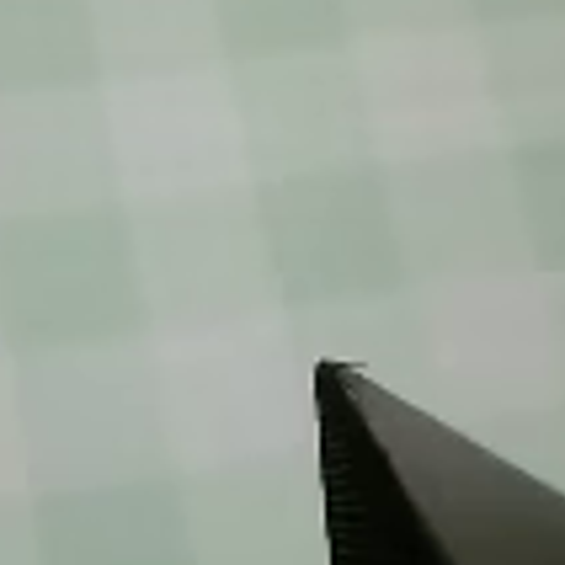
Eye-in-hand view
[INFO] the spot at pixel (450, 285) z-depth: 38.0 centimeters.
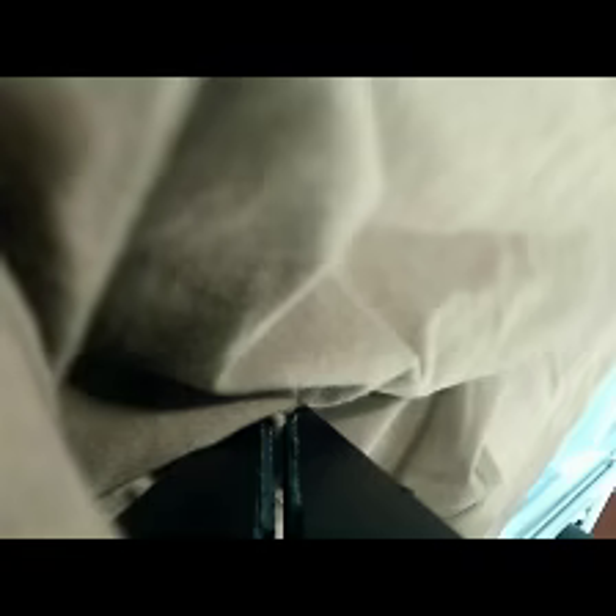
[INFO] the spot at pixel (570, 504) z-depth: 61.5 centimeters.
